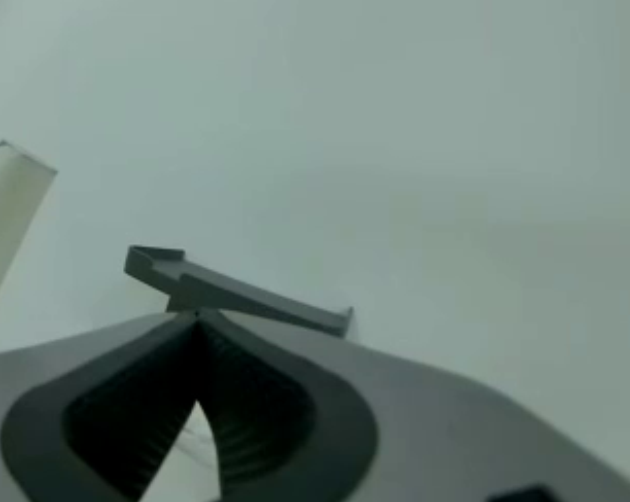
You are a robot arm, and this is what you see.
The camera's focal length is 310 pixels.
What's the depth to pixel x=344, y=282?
about 28.5 cm

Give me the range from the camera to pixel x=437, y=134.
about 27.6 cm

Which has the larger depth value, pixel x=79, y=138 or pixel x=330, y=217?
pixel x=79, y=138

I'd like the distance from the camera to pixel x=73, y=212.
about 33.4 cm

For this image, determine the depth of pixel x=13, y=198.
about 11.0 cm

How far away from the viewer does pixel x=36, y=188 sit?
about 11.9 cm

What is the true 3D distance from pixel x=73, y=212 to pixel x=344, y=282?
about 35.4 cm

